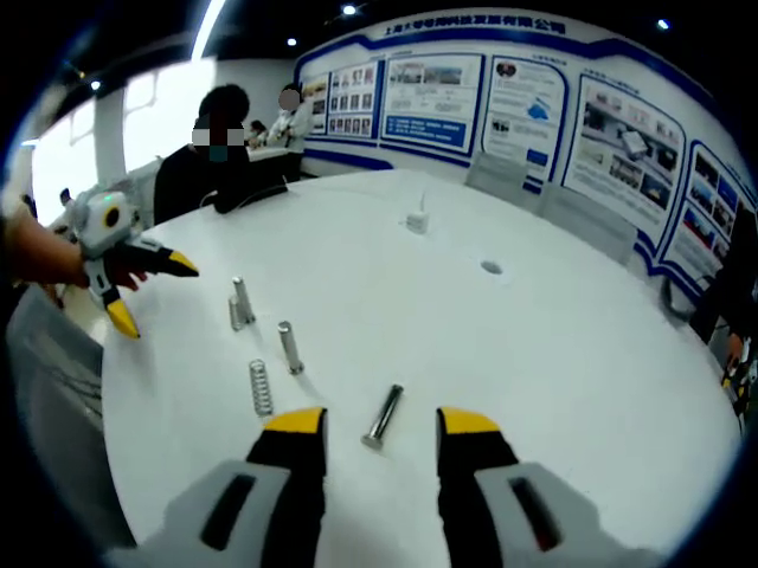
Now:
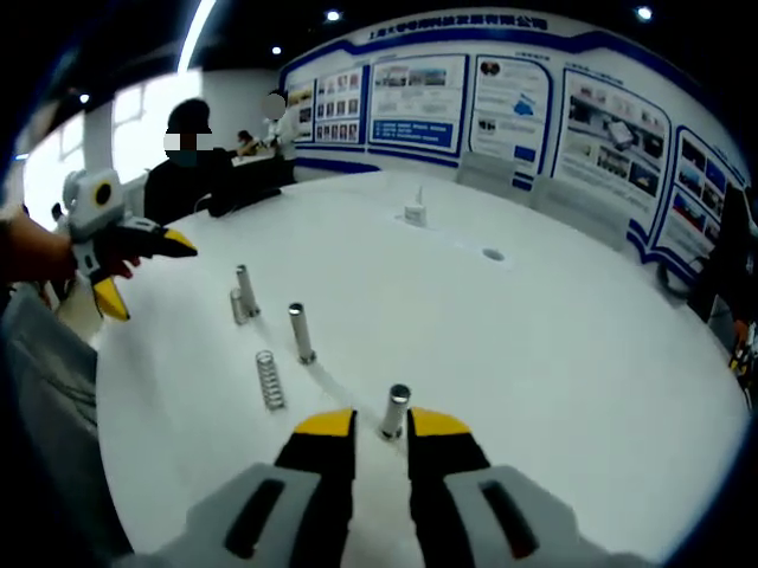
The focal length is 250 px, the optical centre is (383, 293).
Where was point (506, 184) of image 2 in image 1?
[516, 186]
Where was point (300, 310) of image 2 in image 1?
[288, 328]
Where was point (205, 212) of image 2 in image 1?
[211, 208]
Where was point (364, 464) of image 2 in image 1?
[339, 472]
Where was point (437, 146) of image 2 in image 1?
[450, 145]
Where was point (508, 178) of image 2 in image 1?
[519, 181]
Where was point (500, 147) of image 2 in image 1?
[513, 149]
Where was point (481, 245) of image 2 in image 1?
[481, 256]
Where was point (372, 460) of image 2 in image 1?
[347, 469]
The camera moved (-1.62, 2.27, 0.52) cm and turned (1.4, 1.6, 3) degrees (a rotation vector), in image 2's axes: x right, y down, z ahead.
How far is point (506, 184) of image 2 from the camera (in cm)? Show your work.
In image 1: (516, 186)
Lens distortion: too large to triangulate
Depth ≈ 157.2 cm
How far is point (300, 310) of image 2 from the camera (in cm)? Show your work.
In image 1: (288, 328)
Lens distortion: small
Without the rotation = (288, 328) rotated by (-1.4, -1.6, -3) degrees = (282, 340)
Shift in y = 340 − 310 = 30 px
Pixels from centre = 340 − 293 = 47 px
Depth = (focal length × move down − pixels from centre × move ahead) ÷ shift = (250 × 2.27 − 47 × 0.52) ÷ 30 = (567.5 − 24.44) ÷ 30 = 543.06 ÷ 30 = 18.1 cm
